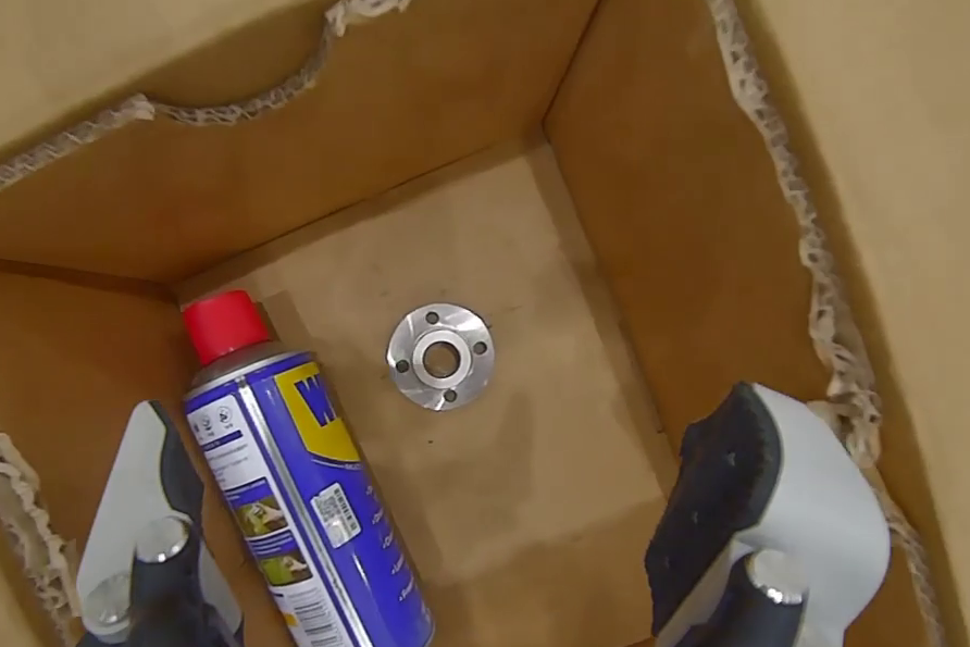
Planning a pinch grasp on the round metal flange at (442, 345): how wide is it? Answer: 2.2 inches
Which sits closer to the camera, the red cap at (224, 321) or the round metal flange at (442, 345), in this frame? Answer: the red cap
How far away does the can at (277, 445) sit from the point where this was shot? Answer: 8.7 inches
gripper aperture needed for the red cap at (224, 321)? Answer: 1.2 inches
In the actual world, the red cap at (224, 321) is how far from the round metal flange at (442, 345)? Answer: 4.2 inches
